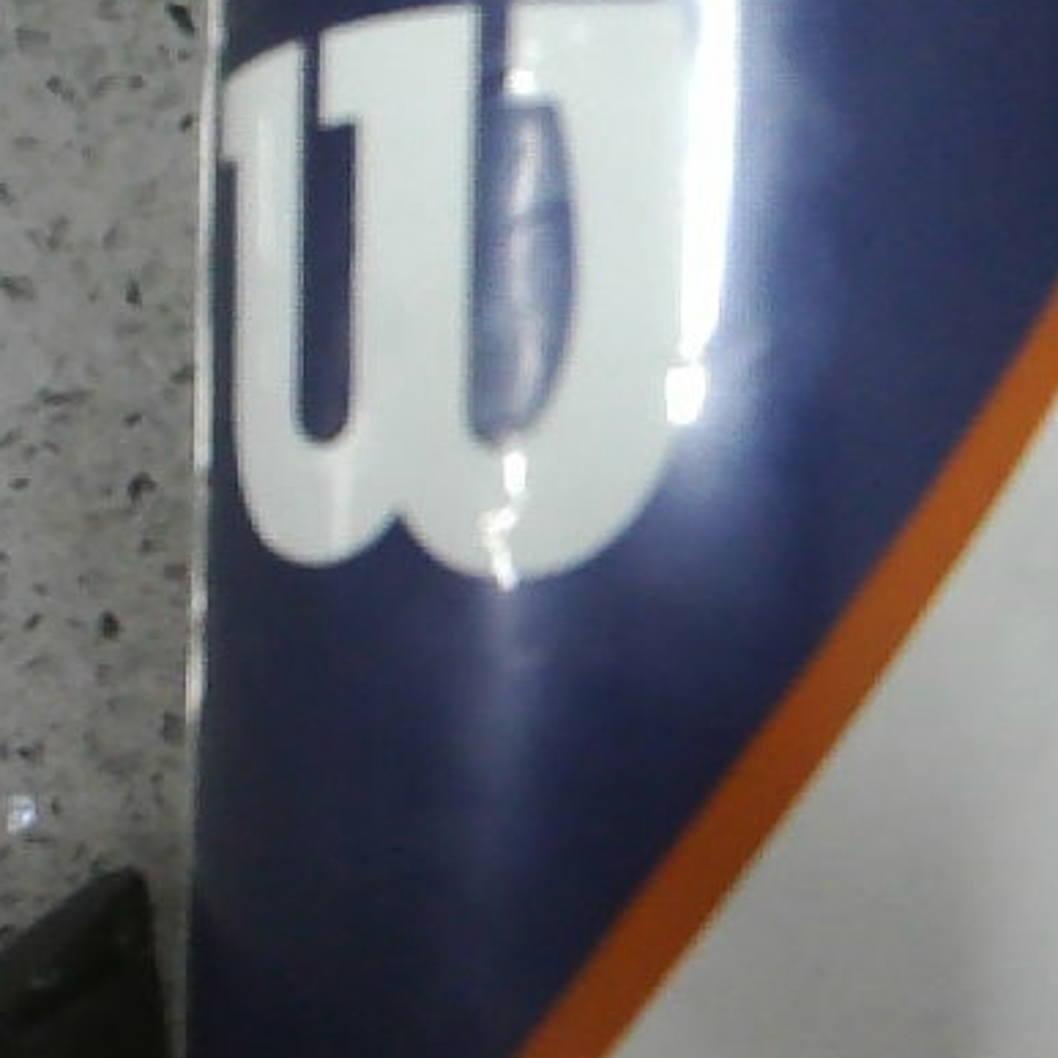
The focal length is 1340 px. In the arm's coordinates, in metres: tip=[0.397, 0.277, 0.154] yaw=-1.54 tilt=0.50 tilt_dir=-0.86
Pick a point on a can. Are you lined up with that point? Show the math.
Can: pixel (695, 329)
Going straight down, the gripper lands at: (627, 955)
Gap right in the image: about -0.014 m (measured in the arm's xy plane; from this camera angle, the point appears right of the landing spot)
Gap up in the image: about 0.047 m
Image right, in the arm's axes = (cos(yaw), sin(yaw)) = (cos(-1.54), sin(-1.54)) = (0.031, -1.000)
Image up, in the arm's axes = (-sin(yaw), cos(yaw)) = (1.000, 0.031)
Move = gap right * image right + gap up * image up = -0.014 * (0.031, -1.000) + 0.047 * (1.000, 0.031) = (0.047, 0.015) m
New position = tip + move = (0.397, 0.277) + (0.047, 0.015) = (0.444, 0.292) m
Distance to move = sqrt(0.047^2 + 0.015^2) = 0.049 m
Lined up (within 0.02 m)? 0.049 >= 0.02, so no
